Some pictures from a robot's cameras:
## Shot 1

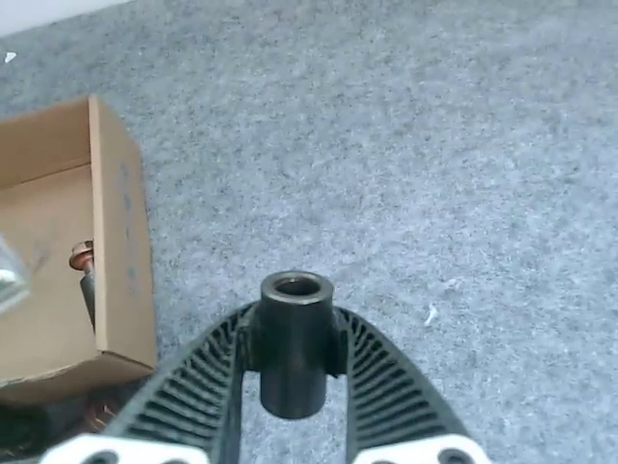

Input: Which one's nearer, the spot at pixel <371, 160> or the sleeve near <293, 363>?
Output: The sleeve near <293, 363>
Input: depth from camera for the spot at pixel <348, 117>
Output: 286 mm
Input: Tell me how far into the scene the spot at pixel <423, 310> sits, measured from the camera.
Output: 223 mm
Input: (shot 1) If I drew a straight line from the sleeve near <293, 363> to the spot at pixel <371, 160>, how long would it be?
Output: 180 mm
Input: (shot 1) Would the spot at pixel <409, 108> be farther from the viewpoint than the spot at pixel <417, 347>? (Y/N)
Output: Y
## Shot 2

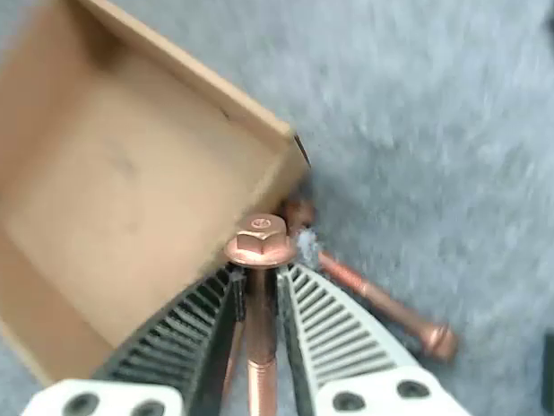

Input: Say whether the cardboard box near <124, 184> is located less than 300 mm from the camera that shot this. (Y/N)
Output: Y
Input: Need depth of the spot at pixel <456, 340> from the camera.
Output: 189 mm
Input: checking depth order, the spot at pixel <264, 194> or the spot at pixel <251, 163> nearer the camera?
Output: The spot at pixel <264, 194>
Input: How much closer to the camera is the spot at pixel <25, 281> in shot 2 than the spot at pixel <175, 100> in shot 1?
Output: 93 mm
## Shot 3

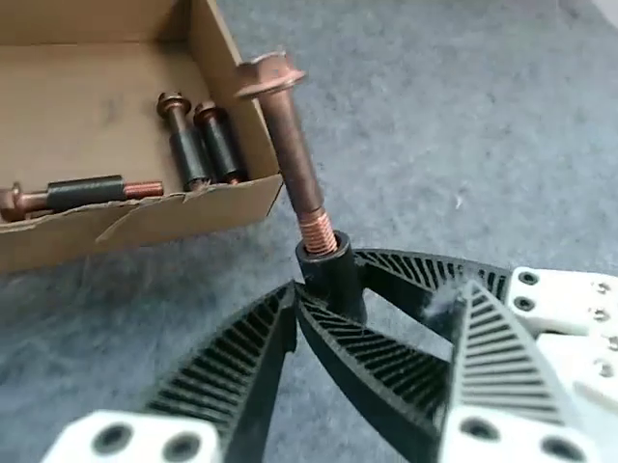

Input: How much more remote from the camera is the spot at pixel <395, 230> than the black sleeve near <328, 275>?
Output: 146 mm
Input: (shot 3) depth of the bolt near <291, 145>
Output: 132 mm
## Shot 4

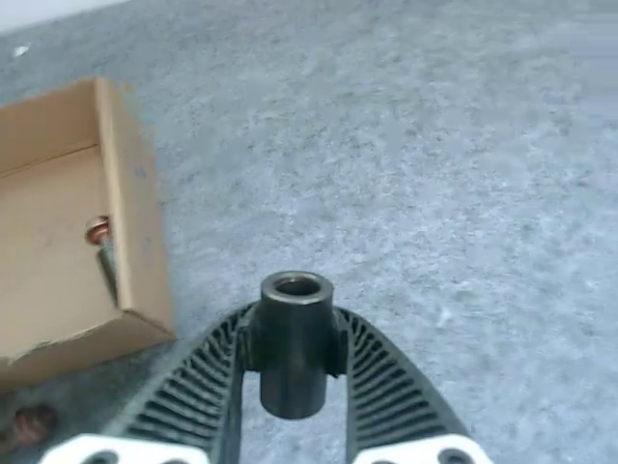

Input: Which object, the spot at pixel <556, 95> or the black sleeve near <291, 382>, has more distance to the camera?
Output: The spot at pixel <556, 95>
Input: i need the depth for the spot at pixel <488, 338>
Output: 213 mm
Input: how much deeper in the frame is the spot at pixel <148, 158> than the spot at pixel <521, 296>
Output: 61 mm
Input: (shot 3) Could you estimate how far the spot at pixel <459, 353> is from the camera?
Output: 94 mm
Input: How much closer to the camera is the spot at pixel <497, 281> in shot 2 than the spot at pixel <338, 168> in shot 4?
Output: 72 mm
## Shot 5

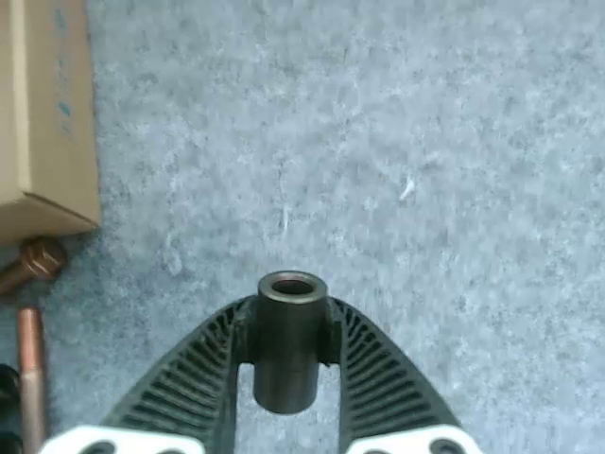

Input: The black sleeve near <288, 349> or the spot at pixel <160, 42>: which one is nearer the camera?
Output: The black sleeve near <288, 349>
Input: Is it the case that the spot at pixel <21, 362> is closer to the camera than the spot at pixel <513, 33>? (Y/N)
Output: Y
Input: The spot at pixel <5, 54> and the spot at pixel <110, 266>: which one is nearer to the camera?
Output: The spot at pixel <5, 54>
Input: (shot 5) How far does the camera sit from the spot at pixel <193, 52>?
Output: 220 mm
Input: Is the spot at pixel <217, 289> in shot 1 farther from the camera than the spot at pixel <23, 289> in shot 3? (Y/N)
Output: Y
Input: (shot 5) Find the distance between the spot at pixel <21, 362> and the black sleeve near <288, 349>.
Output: 140 mm
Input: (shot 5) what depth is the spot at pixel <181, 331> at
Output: 190 mm
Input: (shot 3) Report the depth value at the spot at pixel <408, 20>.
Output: 421 mm
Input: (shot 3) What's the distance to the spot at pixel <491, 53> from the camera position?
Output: 444 mm
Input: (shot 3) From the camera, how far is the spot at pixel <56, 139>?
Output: 235 mm
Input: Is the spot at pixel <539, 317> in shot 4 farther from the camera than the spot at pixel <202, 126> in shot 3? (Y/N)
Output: N
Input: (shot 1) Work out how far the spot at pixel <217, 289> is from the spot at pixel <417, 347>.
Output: 111 mm
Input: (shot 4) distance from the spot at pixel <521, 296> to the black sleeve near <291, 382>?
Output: 153 mm
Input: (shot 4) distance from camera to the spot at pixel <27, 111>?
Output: 268 mm
